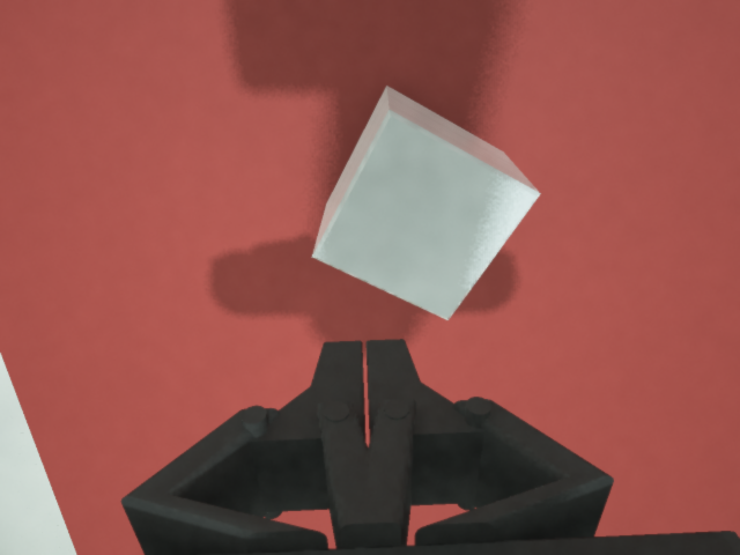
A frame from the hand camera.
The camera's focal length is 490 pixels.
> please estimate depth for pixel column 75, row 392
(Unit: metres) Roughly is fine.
0.22
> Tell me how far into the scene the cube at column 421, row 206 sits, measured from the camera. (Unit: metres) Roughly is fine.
0.13
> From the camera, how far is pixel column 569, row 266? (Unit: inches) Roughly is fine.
7
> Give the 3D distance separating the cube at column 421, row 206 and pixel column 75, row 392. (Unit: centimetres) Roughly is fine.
19
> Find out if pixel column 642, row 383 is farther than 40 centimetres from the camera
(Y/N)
N.
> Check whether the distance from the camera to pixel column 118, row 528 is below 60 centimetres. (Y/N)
Y.
